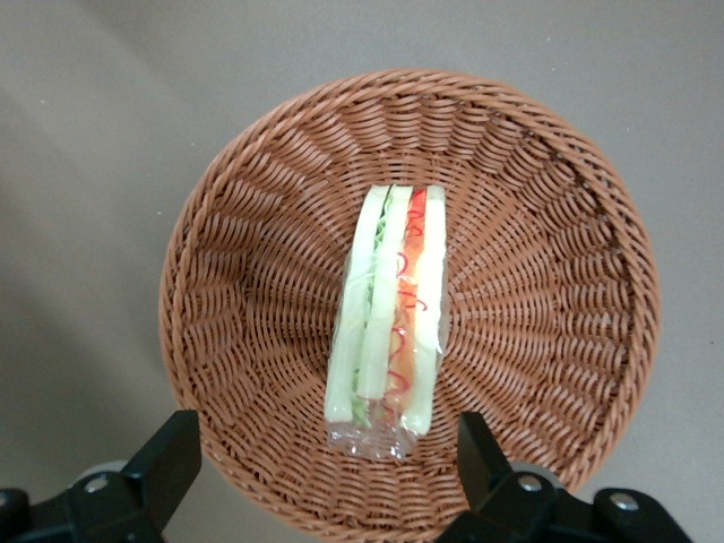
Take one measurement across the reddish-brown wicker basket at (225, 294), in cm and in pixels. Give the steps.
True size ≈ 29.2 cm
Edge pixels: (170, 382), (642, 223)
Apparent size = √((642 - 170)² + (382 - 223)²) = 498 px
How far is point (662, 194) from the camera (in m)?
0.300
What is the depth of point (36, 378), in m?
0.321
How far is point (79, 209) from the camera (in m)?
0.303
